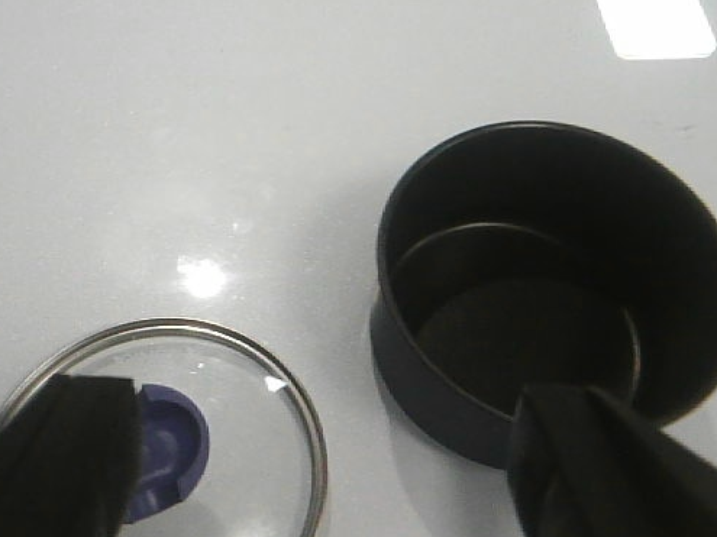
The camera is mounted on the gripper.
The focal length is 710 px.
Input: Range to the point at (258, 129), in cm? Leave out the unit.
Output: 46.4
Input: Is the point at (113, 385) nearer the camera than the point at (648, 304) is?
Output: Yes
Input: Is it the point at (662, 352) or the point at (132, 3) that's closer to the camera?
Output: point at (662, 352)
